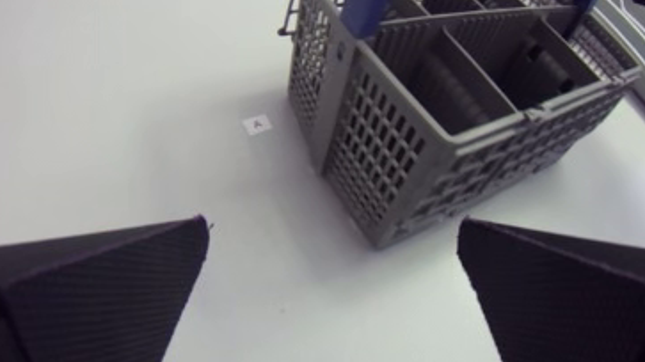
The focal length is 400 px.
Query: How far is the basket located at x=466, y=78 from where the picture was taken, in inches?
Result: Approx. 7.7 in.
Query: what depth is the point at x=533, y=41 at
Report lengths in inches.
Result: Approx. 9.7 in.
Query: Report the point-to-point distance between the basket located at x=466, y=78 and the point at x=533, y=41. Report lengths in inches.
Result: Approx. 4.0 in.
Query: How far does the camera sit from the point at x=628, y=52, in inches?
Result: Approx. 8.9 in.
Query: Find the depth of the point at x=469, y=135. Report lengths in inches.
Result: Approx. 6.0 in.
